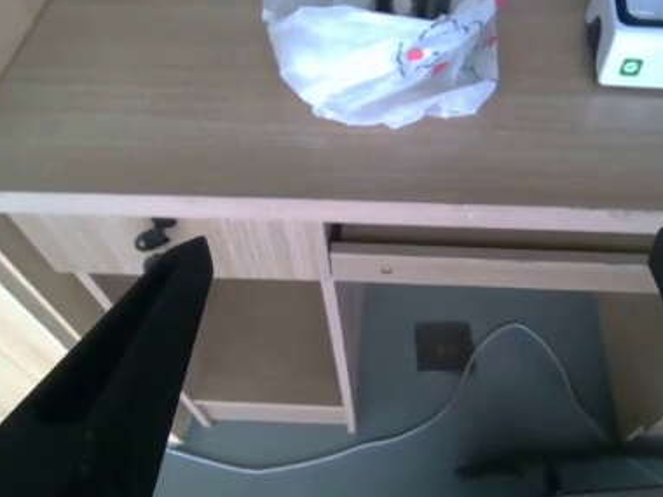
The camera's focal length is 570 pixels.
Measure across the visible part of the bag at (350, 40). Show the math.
True size ≈ 21.5 cm
Opposite edges: (271, 40), (496, 40)
Size in the image = 496 - 271 = 225 px
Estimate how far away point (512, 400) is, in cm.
112.8
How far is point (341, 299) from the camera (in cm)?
70.9
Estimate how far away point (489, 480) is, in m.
1.04
